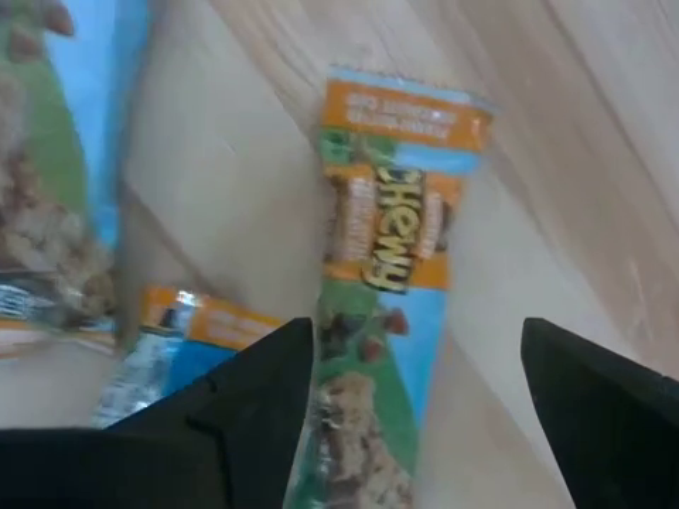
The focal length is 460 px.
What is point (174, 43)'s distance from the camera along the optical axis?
0.388ft

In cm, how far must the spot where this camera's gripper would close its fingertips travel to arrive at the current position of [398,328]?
1.1

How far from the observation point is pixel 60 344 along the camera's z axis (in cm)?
12.4

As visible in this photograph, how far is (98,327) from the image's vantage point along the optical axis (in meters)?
0.118

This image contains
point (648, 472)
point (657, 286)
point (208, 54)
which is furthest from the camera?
point (657, 286)

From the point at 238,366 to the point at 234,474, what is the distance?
0.020m

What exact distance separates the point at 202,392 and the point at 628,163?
0.135m

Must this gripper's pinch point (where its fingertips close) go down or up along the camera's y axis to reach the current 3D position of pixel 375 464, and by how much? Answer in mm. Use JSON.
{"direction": "down", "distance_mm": 37}

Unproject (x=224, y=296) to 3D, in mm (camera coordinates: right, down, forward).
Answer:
(-31, 11, 127)

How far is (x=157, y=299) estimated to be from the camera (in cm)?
12.4

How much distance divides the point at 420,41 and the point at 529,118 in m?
0.038

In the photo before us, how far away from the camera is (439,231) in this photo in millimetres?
119

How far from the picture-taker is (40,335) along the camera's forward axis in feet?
0.389

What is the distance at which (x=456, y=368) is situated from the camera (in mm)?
137

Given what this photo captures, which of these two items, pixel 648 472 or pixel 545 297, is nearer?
pixel 648 472

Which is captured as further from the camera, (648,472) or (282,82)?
(282,82)

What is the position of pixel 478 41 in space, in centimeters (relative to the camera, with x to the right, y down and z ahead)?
(3.9, -5.9, 12.5)

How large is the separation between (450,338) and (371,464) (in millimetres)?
42

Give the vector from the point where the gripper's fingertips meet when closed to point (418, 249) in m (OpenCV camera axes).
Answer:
(0.001, -0.020, 0.010)

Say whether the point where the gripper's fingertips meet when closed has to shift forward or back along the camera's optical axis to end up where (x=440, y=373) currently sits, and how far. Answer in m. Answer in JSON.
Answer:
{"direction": "forward", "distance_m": 0.029}

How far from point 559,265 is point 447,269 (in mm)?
41

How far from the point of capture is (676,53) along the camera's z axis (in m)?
0.131

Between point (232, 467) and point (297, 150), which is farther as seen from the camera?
point (297, 150)

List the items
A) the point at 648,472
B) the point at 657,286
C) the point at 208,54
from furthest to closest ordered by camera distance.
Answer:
the point at 657,286
the point at 208,54
the point at 648,472

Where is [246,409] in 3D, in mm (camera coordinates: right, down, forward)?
(-13, 22, 67)

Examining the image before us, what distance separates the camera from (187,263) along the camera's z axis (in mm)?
125

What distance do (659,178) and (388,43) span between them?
0.093m
